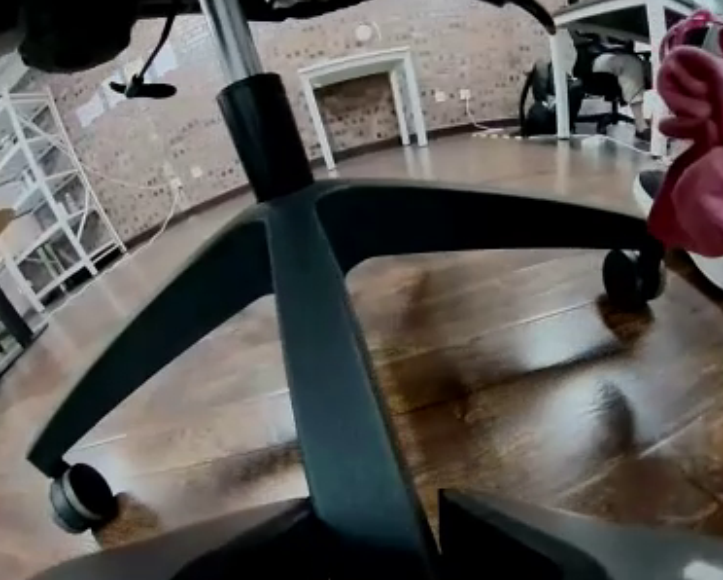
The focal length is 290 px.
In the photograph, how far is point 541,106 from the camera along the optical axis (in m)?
1.73

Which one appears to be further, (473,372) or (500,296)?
(500,296)

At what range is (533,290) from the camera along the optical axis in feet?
1.08

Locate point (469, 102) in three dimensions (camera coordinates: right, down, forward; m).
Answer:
(1.022, -1.903, 2.692)

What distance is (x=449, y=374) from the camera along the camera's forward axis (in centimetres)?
25.1

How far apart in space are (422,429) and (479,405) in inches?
2.00

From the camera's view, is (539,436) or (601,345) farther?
(601,345)

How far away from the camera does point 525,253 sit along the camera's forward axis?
1.346 ft

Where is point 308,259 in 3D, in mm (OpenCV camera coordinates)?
(-27, -15, 148)

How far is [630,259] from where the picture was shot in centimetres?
24.4

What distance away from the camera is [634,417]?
6.24 inches

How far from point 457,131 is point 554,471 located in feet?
10.72

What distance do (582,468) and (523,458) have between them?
42 millimetres

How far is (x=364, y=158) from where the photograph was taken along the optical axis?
7.776ft

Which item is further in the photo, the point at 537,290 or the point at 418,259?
the point at 418,259

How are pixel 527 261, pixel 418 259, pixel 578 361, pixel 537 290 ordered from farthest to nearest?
pixel 418 259 > pixel 527 261 > pixel 537 290 > pixel 578 361

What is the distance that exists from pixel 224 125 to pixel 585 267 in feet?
9.98

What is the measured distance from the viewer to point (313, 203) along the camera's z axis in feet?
0.66

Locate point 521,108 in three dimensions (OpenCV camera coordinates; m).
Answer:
(1.155, -1.417, 1.949)

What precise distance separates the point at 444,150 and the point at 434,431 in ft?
6.11

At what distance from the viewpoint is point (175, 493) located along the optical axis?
0.677 ft

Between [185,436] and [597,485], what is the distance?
378 mm

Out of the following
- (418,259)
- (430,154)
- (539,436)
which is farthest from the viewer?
(430,154)
